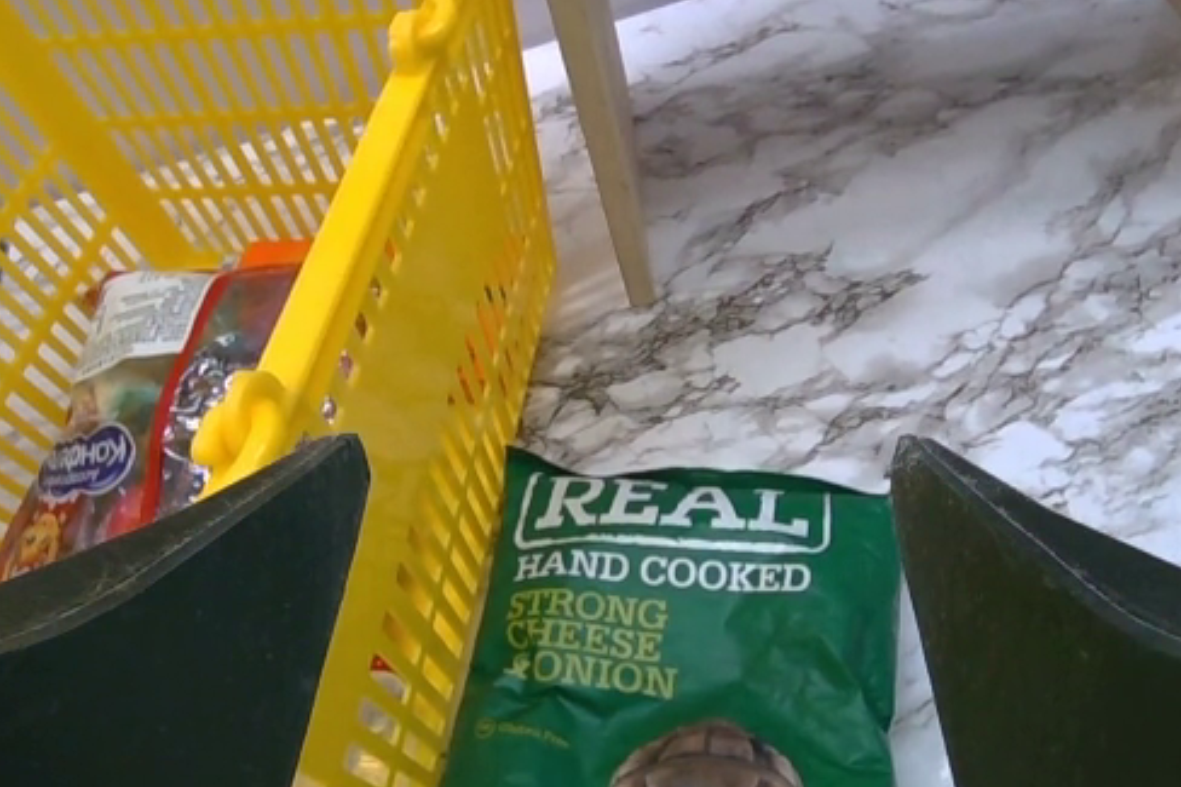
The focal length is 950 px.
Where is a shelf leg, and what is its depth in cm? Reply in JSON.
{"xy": [586, 64], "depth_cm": 41.1}
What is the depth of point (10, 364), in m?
0.483
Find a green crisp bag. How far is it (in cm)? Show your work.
Location: (681, 693)
Edge pixels: (469, 680), (893, 688)
Apparent span = √((893 − 469)² + (688 − 680)²) = 424 px
Real span ≈ 16.6 cm
Depth = focal length × real span / apparent span = 950 × 16.6 / 424 = 37.2 cm
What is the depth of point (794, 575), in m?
0.376
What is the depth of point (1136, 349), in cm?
47.1
